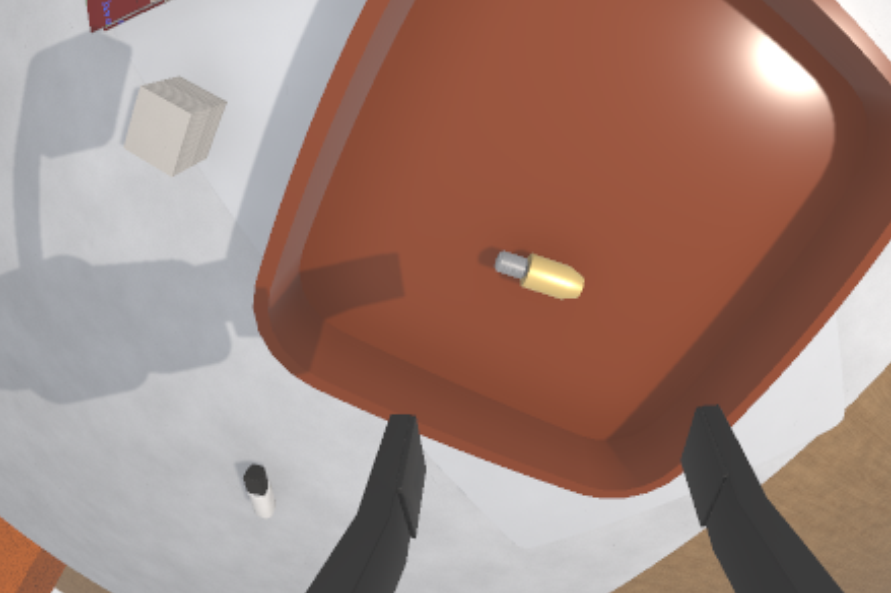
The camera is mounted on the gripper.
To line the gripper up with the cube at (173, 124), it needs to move 15.2 centimeters to the left.
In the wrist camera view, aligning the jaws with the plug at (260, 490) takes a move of 18.2 centimeters to the left and 18.0 centimeters down.
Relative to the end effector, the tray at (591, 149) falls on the right.
